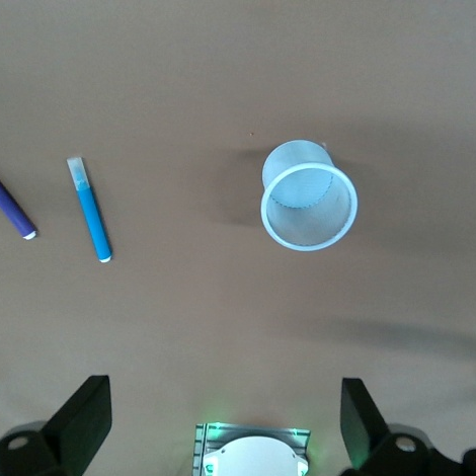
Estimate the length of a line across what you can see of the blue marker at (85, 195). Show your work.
Physical size: about 13.2 cm
Edge pixels: (73, 158), (107, 262)
Size in the image = sqrt((107 - 73)^2 + (262 - 158)^2) = 109 px
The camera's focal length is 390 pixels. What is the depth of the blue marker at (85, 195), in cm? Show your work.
Depth = focal length * physical size / size in the image = 390 * 13.2 / 109 = 47.2 cm
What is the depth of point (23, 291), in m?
0.523
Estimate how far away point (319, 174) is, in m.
0.448
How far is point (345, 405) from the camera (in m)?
0.143
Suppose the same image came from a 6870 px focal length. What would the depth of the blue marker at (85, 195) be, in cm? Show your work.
Depth = focal length * physical size / size in the image = 6870 * 13.2 / 109 = 832.0 cm
